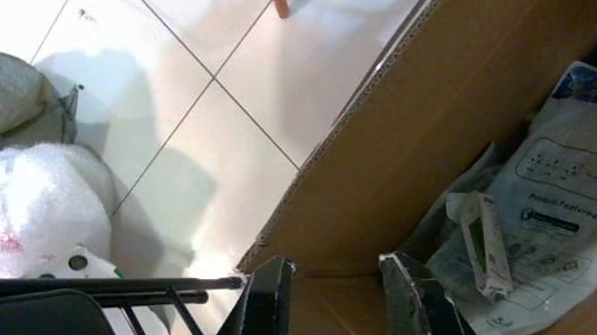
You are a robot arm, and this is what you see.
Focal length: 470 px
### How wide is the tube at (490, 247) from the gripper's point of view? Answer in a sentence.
For the tube at (490, 247), the width is 3.6 cm.

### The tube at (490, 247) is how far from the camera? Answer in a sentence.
The distance from the camera to the tube at (490, 247) is 42.6 cm.

